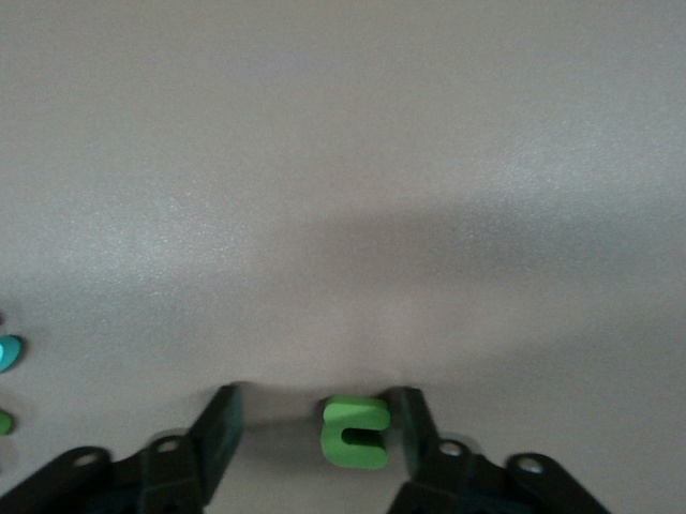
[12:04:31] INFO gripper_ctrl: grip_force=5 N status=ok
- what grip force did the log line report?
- the log reported a grip force of 5 N.
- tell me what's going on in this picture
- two dark gripper fingers reach in from the bottom of the view, with a small green piece between them, close to the right one. the rest is mostly a plain greyish surface with soft shadows and glare. bits of a blue piece and another green piece peek in at the left edge.
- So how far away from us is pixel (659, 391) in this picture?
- It's 6.2 in away.
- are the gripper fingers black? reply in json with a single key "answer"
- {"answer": "yes"}
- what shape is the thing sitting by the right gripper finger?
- it's a chunky, curvy shape like the letter s.
